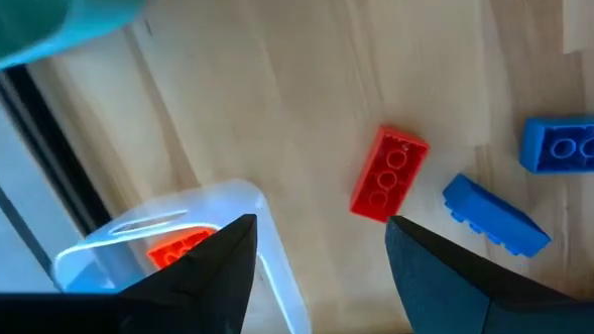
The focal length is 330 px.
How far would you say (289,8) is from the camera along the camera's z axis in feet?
0.685

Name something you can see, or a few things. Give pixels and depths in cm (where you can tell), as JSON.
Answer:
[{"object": "clear bin", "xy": [190, 242]}, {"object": "red block", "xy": [388, 174], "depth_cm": 22.2}]

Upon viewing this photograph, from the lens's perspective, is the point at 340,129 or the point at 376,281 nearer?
the point at 340,129

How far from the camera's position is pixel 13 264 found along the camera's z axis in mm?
304

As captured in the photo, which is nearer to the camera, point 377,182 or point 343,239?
point 377,182

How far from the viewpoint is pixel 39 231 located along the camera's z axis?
0.955ft

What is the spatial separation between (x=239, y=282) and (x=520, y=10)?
219mm

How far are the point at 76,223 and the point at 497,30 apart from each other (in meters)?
0.345

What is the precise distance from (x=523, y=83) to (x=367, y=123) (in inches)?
3.93

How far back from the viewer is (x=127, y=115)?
25.3cm

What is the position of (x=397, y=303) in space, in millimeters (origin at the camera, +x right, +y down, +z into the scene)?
(88, 119, 281)

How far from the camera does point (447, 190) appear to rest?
0.775 ft

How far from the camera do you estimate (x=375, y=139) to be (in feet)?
0.748

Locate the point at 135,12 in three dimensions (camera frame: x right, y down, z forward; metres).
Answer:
(-0.106, -0.101, 0.215)

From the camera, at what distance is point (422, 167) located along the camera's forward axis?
0.234m

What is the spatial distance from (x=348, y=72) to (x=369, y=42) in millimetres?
22

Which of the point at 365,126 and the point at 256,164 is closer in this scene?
the point at 365,126

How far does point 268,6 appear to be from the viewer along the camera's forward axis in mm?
210
